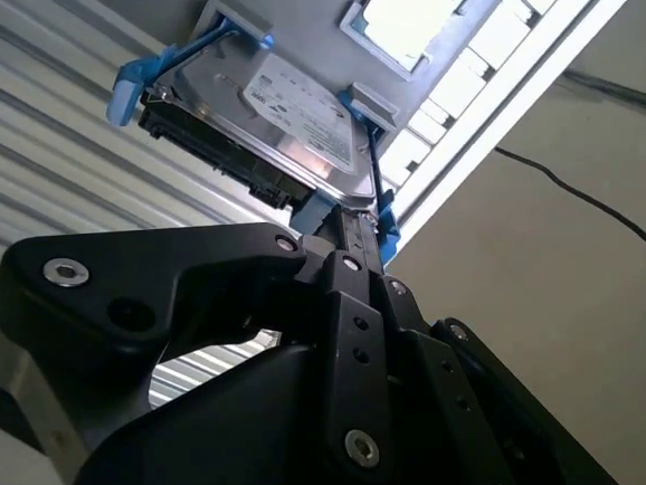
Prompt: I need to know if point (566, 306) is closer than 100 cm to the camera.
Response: Nope

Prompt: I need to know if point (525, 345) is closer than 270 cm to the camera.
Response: Yep

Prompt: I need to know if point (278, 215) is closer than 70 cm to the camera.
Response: Yep

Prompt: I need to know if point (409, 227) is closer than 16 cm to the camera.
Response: Nope

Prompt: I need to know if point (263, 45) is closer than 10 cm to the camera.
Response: Nope

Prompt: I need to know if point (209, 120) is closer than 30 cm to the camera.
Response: Yep

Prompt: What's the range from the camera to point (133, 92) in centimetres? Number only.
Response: 14.3

